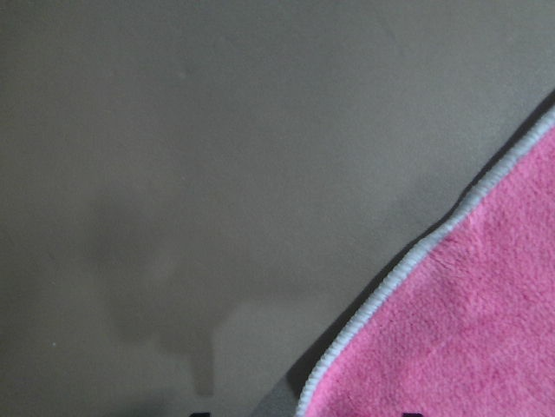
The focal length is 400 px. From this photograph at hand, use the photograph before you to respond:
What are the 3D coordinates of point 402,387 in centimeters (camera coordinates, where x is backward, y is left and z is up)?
(-17.6, -5.5, -7.7)

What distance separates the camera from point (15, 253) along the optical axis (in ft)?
0.553

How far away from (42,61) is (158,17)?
0.170 feet

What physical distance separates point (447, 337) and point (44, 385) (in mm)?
171

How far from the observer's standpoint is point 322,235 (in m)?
0.170

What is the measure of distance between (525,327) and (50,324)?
200 millimetres

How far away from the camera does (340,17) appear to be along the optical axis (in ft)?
0.563

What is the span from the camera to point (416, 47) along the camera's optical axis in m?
0.172

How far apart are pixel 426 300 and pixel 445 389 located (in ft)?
0.135

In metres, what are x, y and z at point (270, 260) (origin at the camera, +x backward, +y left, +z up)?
(-0.170, 0.003, -0.021)

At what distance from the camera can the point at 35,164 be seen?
0.169 m

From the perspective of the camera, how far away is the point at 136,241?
6.67 inches

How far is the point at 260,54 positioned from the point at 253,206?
64 mm

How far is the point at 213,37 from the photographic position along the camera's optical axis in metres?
0.171

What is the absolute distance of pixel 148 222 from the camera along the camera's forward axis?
170 millimetres

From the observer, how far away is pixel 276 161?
171 mm

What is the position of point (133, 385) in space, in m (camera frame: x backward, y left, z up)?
(-0.169, 0.060, -0.073)

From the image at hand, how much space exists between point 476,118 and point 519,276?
6.9 centimetres
